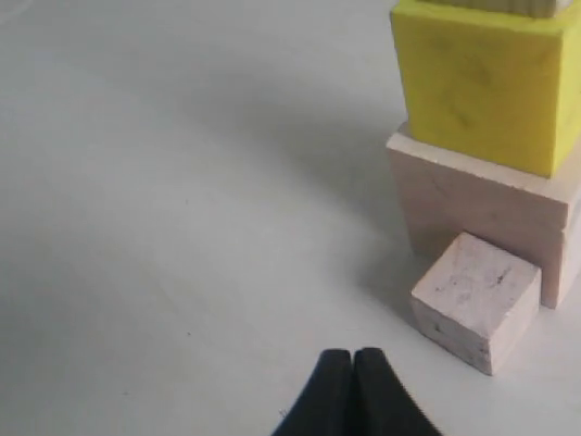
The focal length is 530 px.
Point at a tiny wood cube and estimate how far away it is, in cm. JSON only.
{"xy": [476, 301], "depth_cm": 22.0}
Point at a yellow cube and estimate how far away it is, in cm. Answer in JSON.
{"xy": [503, 87], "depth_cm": 17.9}
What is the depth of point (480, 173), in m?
0.208
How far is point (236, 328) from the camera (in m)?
0.293
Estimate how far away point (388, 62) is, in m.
0.403
